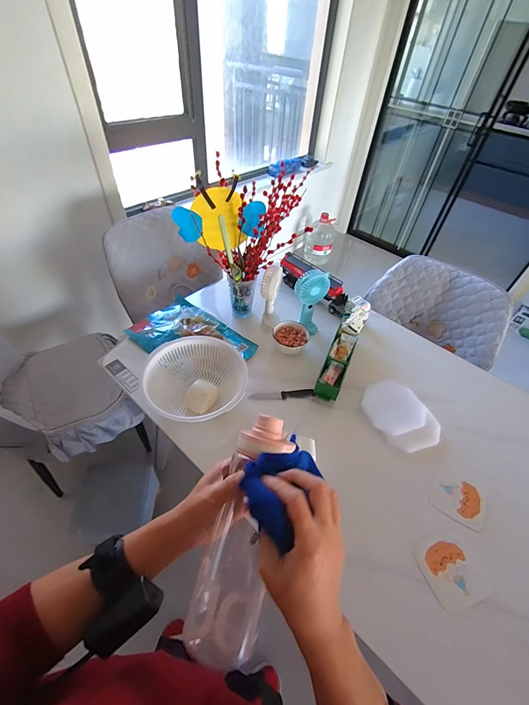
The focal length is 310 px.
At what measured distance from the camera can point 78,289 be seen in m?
1.454

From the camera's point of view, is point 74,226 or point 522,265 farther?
point 522,265

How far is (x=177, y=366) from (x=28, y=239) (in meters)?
0.937

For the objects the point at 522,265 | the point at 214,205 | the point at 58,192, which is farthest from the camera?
the point at 522,265

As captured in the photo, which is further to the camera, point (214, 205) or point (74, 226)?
point (74, 226)

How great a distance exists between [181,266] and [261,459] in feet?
3.606

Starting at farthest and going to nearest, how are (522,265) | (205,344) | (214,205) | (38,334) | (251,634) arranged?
1. (522,265)
2. (38,334)
3. (205,344)
4. (214,205)
5. (251,634)

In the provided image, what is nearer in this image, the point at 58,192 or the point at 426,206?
the point at 58,192

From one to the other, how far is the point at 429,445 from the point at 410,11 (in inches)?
101.19

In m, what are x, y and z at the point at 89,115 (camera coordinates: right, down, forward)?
(-0.643, -0.872, 1.138)

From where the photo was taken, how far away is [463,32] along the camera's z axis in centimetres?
189.0

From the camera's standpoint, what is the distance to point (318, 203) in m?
2.401

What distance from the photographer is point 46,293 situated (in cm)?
137.2

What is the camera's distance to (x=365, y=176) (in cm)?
247.0

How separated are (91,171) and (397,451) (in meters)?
1.476

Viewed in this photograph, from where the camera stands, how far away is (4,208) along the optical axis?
3.618ft

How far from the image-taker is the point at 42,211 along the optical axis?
1195mm

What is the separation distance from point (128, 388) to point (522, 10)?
8.637 feet

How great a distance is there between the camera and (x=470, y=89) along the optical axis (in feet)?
6.232

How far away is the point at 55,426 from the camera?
1.036m

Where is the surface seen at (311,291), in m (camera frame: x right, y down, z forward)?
(0.133, -0.174, 0.882)

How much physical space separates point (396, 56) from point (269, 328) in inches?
90.11

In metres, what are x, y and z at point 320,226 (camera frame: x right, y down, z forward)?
(0.414, -0.930, 2.273)
